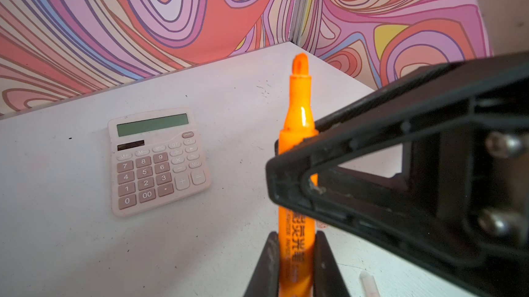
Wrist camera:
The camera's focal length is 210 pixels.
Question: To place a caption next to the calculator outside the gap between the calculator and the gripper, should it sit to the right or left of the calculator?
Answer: left

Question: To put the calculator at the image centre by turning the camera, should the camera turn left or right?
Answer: left

